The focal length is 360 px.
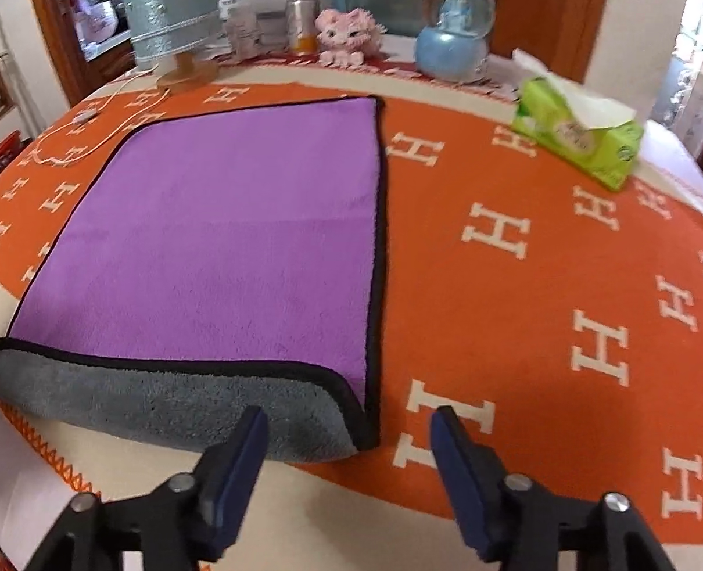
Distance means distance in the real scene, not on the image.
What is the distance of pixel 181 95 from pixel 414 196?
0.388 metres

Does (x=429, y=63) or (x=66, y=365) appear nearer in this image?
(x=66, y=365)

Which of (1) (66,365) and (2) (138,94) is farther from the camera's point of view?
(2) (138,94)

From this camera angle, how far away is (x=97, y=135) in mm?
373

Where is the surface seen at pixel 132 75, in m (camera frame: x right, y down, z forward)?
(-0.446, -0.450, 0.538)

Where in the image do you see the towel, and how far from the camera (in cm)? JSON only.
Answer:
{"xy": [232, 234], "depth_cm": 23.1}

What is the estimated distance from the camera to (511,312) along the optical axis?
0.197m

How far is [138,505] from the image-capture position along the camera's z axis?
62 mm

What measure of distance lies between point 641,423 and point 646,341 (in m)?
0.063

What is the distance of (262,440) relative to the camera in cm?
10.1

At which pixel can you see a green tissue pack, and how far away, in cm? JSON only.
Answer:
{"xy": [577, 133], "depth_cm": 26.7}

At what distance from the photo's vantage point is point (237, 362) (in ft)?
0.525

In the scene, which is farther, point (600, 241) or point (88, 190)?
point (88, 190)

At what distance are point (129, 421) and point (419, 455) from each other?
0.146 meters

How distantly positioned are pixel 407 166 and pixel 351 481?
237 mm

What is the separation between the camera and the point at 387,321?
0.194m

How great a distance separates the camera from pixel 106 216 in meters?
0.254

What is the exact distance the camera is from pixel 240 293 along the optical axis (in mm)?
203

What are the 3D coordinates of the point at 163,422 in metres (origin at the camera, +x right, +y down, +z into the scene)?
(-0.089, 0.063, 0.142)
